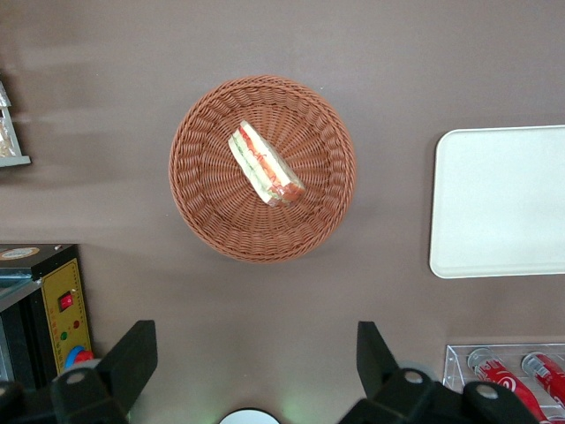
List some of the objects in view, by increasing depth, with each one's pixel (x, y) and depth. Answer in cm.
- wrapped sandwich: [269, 176], 47.0 cm
- black yellow machine: [44, 327], 53.6 cm
- clear plastic package: [7, 149], 55.1 cm
- brown wicker basket: [210, 192], 58.3 cm
- white rectangular tray: [499, 209], 59.8 cm
- red soda can: [487, 367], 62.1 cm
- clear plastic bin: [457, 374], 66.7 cm

